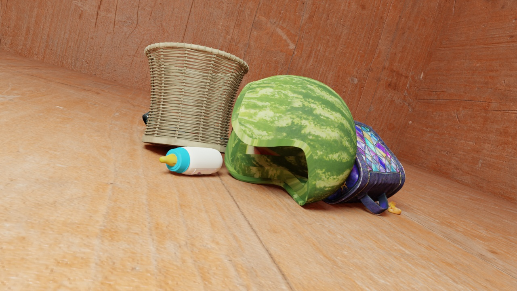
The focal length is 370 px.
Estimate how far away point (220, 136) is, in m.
1.17
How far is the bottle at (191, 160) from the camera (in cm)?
67.4
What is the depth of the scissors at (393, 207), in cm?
94.6
